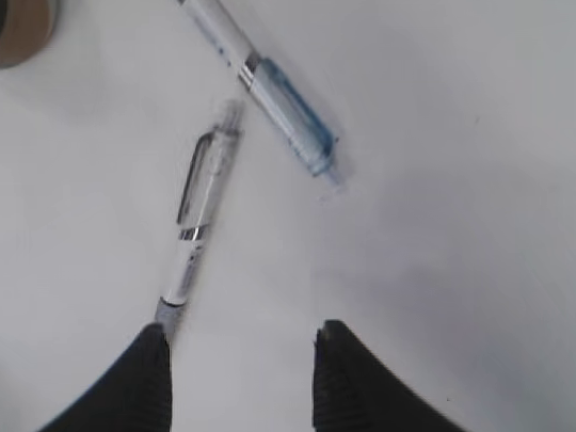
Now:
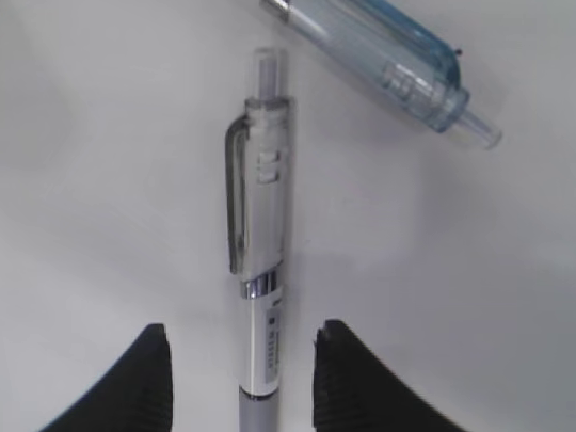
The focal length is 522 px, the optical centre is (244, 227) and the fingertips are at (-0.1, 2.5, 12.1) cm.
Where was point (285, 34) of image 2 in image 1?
[246, 98]
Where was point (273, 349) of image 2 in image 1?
[188, 276]
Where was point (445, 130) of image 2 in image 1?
[317, 176]
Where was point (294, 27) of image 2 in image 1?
[252, 96]
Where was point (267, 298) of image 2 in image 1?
[193, 242]
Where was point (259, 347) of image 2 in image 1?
[179, 273]
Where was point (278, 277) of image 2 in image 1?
[204, 234]
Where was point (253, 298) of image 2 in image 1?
[184, 240]
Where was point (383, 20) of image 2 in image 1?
[298, 110]
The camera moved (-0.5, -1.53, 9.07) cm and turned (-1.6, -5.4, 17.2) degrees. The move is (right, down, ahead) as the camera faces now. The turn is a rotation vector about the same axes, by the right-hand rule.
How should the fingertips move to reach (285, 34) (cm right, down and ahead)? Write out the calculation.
In image 1: (246, 98)
Lens distortion: small
Corrected for the turn = (246, 98) rotated by (1.6, 5.4, -17.2) degrees = (254, 80)
Parallax in y = 80 - 34 = 46 px
Pixels from centre = 80 - 227 = -147 px
Depth = (focal length × move down - pixels from centre × move ahead) / parallax = (522 × (-1.53) - (-147) × 9.07) / 46 = (-798.66 - (-1333.29)) / 46 = 534.63 / 46 = 11.6 cm
Right of the camera = (x - centre x) × depth / focal length = (285 - 244) × 11.6 / 522 = 0.9 cm
Down from the camera = (y - centre y) × depth / focal length = (34 - 227) × 11.6 / 522 = -4.3 cm
Offset = (right, down, depth) - fingertips = (0.9, -4.3, 11.6) - (-0.1, 2.5, 12.1) = (1.0, -6.8, -0.5) cm
Would closing now pinch that exact spot? no
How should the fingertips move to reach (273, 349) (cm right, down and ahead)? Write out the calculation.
In image 1: (188, 276)
Lens distortion: small
Corrected for the turn = (188, 276) rotated by (1.6, 5.4, -17.2) degrees = (251, 268)
Parallax in y = 268 - 349 = -81 px
Pixels from centre = 268 - 227 = 41 px
Depth = (focal length × move down - pixels from centre × move ahead) / parallax = (522 × (-1.53) - 41 × 9.07) / (-81) = (-798.66 - 371.87) / (-81) = -1170.53 / (-81) = 14.5 cm
Right of the camera = (x - centre x) × depth / focal length = (273 - 244) × 14.5 / 522 = 0.8 cm
Down from the camera = (y - centre y) × depth / focal length = (349 - 227) × 14.5 / 522 = 3.4 cm
Offset = (right, down, depth) - fingertips = (0.8, 3.4, 14.5) - (-0.1, 2.5, 12.1) = (0.9, 0.9, 2.4) cm
Would closing now pinch that exact spot? no
